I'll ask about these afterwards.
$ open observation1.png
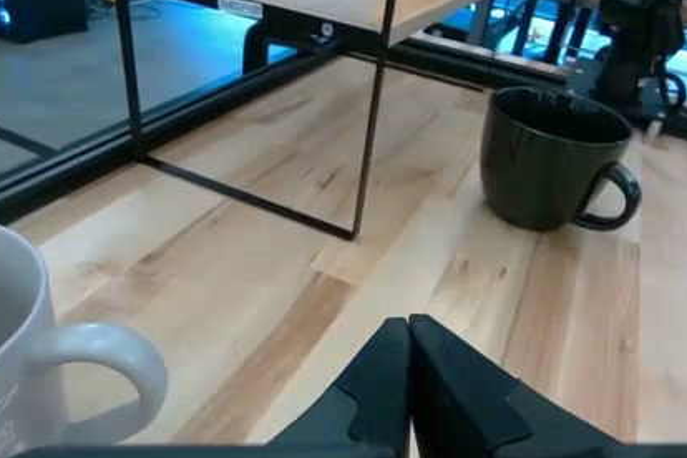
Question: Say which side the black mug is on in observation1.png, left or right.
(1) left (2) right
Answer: 2

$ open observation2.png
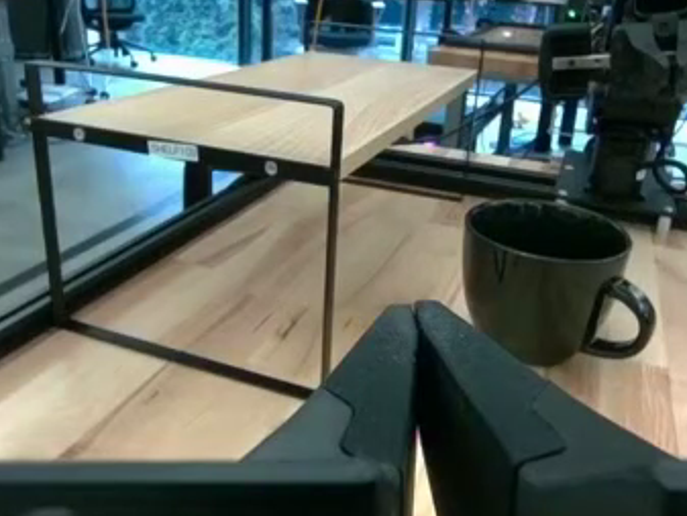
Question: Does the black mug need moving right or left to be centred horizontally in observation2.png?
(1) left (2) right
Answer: 1

